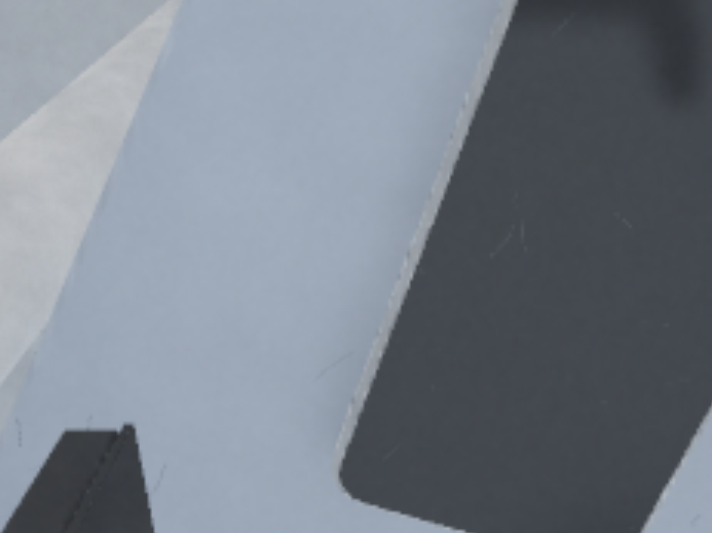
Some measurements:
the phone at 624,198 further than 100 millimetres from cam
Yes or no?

yes

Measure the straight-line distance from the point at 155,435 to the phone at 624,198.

122 millimetres

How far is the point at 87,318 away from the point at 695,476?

141 millimetres

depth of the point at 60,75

1214 millimetres

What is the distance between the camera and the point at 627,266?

201 millimetres

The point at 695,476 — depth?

234 millimetres

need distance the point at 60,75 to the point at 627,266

1106 millimetres

